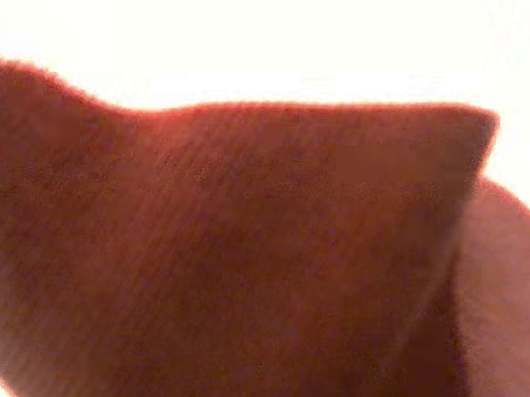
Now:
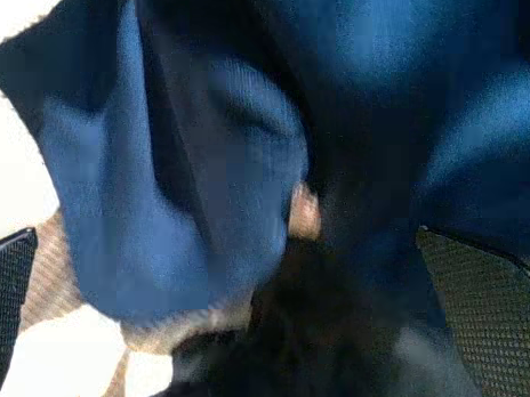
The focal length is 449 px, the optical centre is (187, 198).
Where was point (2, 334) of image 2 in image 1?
on the gripper
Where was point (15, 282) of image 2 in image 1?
on the gripper
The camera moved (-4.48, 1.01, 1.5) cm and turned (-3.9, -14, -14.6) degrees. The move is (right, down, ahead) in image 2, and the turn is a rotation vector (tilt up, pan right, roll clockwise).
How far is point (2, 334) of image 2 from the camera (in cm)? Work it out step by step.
Same point in image 1: it moves with the camera, so can't triangulate
Depth ≈ 8.8 cm
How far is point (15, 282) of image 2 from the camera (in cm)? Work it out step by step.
Same point in image 1: it moves with the camera, so can't triangulate
Depth ≈ 9.5 cm
